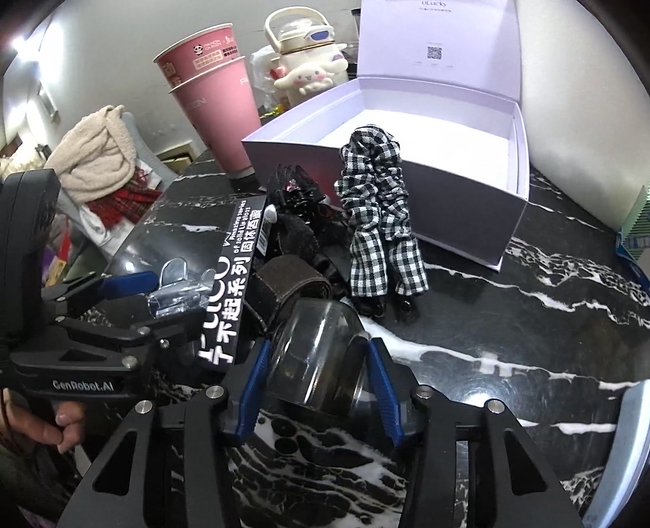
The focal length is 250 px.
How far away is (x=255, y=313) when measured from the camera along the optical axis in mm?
120

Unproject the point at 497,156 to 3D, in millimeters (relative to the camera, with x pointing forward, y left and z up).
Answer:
(194, -187, 128)

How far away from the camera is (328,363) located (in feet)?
0.31

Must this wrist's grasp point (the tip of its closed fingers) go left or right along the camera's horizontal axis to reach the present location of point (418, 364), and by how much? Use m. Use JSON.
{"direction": "right", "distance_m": 0.050}

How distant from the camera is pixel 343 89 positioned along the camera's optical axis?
258mm

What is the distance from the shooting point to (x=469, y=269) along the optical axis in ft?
0.46

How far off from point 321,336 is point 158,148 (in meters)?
1.19

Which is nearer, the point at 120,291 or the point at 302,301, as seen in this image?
the point at 302,301

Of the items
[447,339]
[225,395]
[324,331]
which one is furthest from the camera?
[447,339]

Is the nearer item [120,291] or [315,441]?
[315,441]

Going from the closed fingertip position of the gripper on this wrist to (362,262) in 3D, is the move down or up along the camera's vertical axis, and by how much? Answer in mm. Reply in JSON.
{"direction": "up", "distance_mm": 44}

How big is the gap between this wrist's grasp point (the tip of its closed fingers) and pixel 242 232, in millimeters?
86

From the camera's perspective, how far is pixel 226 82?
0.557 feet

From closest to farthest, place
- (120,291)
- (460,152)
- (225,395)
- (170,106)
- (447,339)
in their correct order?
(225,395), (447,339), (120,291), (460,152), (170,106)

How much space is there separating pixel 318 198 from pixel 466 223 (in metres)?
0.09

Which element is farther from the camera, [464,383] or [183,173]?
[183,173]

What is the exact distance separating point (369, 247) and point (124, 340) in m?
0.13

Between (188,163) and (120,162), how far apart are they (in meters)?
0.29

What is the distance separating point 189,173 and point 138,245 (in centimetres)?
14.5

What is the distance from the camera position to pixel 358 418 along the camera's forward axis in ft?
0.36

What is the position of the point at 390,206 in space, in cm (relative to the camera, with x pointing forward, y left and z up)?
(11.9, -3.5, 3.6)

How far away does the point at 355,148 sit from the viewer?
0.11 metres

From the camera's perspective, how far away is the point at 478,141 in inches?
8.44

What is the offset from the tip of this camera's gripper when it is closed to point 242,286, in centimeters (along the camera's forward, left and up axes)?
(0.6, 4.5, 3.2)

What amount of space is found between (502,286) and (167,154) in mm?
1173

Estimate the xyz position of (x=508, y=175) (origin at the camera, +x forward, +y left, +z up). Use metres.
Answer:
(0.171, -0.176, 0.096)

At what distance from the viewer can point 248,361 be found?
95mm
